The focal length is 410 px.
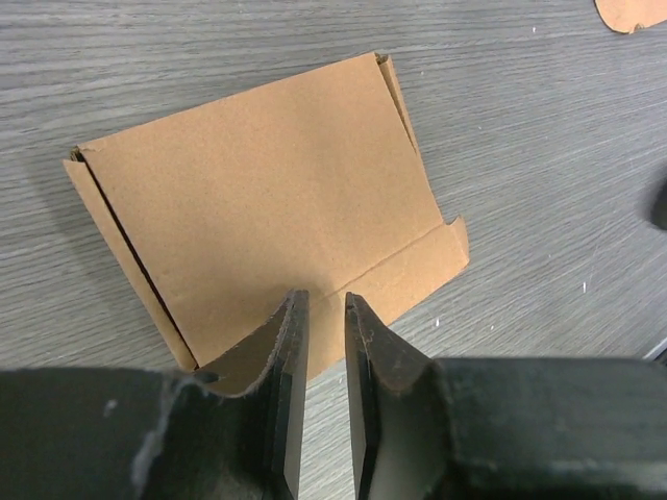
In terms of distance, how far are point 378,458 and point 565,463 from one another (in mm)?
42

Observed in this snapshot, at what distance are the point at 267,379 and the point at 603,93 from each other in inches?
14.69

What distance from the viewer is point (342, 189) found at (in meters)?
0.165

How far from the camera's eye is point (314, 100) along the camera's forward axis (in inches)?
6.30

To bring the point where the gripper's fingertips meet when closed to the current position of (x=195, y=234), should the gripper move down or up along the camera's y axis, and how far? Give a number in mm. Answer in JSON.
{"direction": "up", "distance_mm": 24}

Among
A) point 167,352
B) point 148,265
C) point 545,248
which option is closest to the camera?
point 148,265

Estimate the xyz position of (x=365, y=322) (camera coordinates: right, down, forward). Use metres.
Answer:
(0.008, 0.019, 0.110)

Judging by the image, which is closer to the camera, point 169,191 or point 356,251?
point 169,191

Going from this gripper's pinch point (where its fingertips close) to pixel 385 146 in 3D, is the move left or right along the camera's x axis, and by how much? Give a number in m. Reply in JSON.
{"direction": "right", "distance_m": 0.025}

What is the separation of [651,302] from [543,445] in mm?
449

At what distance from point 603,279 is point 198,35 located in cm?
34.3

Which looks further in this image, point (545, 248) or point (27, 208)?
point (545, 248)

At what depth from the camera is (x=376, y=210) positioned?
17.3 cm

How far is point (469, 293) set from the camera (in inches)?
9.92

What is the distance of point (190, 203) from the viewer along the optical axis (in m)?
0.137

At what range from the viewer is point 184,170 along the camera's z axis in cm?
13.7

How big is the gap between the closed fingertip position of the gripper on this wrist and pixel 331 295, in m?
0.015

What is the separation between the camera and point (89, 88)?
14.7 cm

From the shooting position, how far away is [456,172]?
0.244 metres

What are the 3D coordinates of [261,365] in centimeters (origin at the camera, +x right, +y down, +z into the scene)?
(-1.5, 2.2, 8.1)

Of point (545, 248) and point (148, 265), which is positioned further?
point (545, 248)

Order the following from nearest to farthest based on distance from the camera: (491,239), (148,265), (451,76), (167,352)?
1. (148,265)
2. (167,352)
3. (451,76)
4. (491,239)

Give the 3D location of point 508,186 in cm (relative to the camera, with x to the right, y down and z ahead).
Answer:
(11.4, -4.3, 26.8)

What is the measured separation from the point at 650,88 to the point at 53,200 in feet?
1.513

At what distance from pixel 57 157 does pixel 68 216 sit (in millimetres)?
21

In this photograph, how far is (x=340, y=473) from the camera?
208 millimetres

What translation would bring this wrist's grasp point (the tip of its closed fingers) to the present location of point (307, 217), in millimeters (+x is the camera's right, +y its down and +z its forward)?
(-7, -32, 9)
